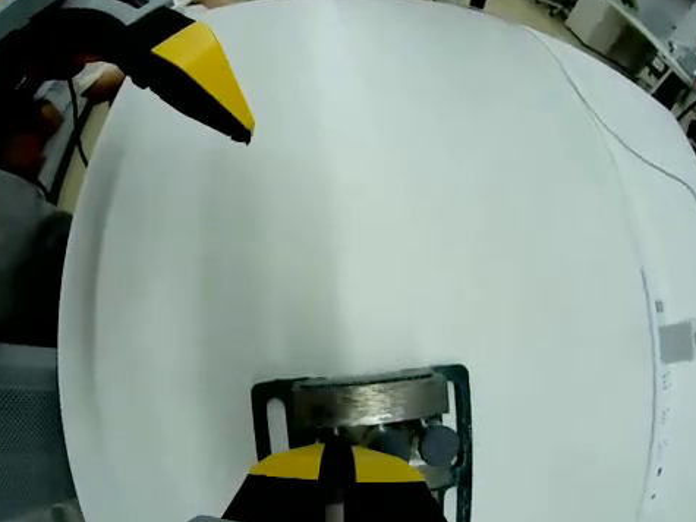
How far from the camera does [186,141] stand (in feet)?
0.747

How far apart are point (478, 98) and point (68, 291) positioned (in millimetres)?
417

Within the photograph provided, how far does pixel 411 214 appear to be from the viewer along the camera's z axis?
0.706ft

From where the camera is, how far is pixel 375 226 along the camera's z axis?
0.690ft

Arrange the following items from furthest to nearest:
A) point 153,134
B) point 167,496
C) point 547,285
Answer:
1. point 153,134
2. point 547,285
3. point 167,496

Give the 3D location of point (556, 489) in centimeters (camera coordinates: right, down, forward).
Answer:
(17.4, 17.3, 15.6)

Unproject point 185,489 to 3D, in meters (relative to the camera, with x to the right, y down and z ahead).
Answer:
(-0.108, 0.149, 0.144)

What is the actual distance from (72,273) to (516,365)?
0.356m

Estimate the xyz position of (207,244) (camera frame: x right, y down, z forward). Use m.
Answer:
(-0.096, -0.013, 0.199)

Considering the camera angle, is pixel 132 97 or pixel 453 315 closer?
pixel 453 315

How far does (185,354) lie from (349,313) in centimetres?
11.1

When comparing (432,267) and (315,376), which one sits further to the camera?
(432,267)

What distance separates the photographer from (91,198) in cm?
20.8

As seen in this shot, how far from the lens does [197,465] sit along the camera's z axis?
0.151 metres

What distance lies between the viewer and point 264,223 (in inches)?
8.11

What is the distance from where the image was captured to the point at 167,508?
0.137m

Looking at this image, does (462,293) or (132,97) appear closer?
(462,293)

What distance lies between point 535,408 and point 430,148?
21.5cm

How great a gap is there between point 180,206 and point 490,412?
0.266 metres

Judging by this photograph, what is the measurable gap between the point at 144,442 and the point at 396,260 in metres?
0.216

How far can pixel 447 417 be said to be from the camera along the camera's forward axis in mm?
172

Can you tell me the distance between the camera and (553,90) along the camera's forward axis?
0.970 feet

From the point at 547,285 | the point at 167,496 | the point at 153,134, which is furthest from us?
the point at 153,134
